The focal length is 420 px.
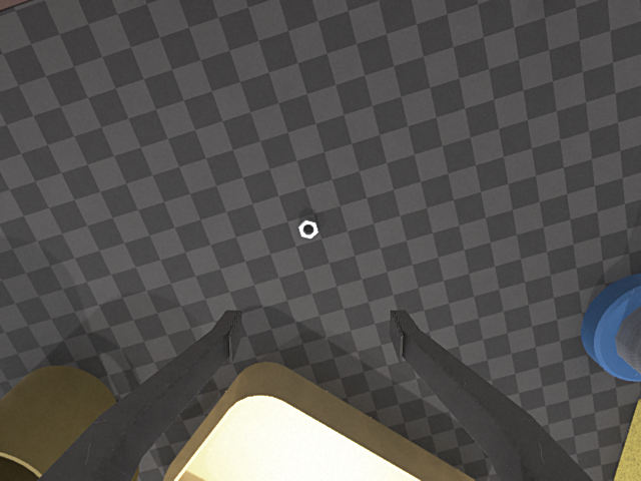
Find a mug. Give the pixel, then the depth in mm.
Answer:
(47, 419), 302 mm

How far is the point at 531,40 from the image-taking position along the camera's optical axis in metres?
0.28

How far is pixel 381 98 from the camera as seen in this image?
0.29 metres

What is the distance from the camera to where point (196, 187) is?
311 millimetres

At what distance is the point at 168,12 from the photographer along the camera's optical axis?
276mm

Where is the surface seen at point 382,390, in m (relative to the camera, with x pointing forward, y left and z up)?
(0.367, -0.054, -0.131)

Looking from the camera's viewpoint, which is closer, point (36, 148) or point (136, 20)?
point (136, 20)

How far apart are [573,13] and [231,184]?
0.858ft

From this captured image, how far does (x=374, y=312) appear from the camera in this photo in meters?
0.34

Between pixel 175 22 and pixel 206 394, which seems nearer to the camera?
pixel 175 22

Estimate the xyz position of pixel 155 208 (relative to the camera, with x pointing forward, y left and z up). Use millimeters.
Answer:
(315, 124, 24)

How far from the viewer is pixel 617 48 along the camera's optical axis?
0.29 meters

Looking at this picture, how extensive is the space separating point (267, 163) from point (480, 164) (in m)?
0.16

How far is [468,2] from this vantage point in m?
0.28

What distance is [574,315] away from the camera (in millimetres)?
348

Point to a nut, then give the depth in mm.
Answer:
[305,233], 317 mm

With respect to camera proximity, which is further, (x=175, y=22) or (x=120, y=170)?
(x=120, y=170)

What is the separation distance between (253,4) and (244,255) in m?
0.17

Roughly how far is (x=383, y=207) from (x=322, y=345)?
0.415 feet
